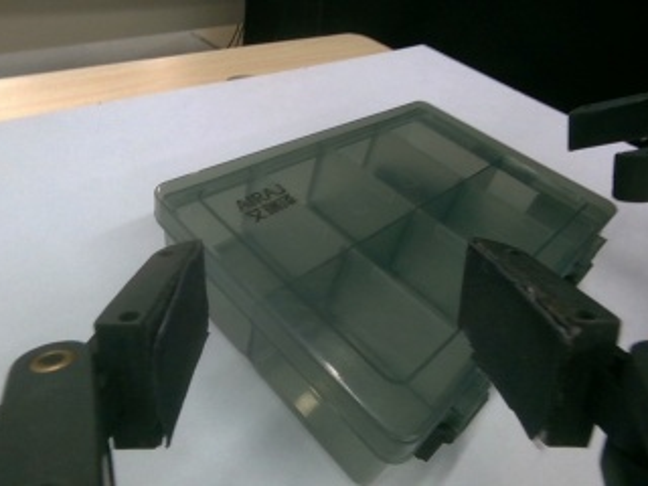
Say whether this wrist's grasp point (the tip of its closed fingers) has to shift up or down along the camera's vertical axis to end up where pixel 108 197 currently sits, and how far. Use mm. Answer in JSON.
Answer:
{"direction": "up", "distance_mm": 32}

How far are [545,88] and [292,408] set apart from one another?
900 mm

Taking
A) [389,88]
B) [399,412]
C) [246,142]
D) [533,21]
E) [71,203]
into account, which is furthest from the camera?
[533,21]

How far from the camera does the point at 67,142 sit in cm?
25.5

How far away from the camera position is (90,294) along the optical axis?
18.2 cm

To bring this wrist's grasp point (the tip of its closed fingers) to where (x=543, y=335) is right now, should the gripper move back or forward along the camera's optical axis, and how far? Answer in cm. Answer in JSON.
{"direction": "back", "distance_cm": 4.0}

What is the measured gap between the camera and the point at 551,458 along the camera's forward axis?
0.180m

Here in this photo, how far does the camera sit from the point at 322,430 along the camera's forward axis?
0.512ft

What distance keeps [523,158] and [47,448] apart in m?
0.272

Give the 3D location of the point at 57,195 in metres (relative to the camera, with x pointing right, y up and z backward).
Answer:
(-0.140, 0.025, -0.221)

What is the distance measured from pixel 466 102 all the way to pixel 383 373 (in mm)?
373

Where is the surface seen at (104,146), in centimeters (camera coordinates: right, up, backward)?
(-13.5, 5.9, -26.1)

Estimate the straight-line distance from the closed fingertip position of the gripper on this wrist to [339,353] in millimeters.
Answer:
36

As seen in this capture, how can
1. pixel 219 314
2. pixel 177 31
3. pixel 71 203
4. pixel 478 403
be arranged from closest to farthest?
pixel 478 403
pixel 219 314
pixel 71 203
pixel 177 31

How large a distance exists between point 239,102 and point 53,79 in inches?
6.32

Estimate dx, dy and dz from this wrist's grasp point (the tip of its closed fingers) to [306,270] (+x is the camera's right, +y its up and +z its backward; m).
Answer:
(-0.008, -0.003, -0.049)

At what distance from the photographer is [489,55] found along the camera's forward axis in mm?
931

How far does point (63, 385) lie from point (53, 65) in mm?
1566

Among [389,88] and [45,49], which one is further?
[45,49]

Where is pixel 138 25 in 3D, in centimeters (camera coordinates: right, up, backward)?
(-60.3, 70.9, -138.2)

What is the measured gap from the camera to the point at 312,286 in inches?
6.22

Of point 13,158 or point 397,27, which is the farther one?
point 397,27

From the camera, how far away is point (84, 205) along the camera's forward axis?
0.721 feet

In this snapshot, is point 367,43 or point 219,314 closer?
point 219,314

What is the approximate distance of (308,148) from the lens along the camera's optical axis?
8.96 inches

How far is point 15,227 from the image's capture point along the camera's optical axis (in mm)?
199

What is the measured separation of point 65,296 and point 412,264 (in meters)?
0.154
